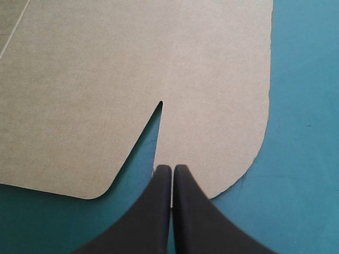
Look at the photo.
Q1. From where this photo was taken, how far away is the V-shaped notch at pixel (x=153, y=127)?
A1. 24.0 cm

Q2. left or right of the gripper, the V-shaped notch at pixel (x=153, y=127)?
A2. Left

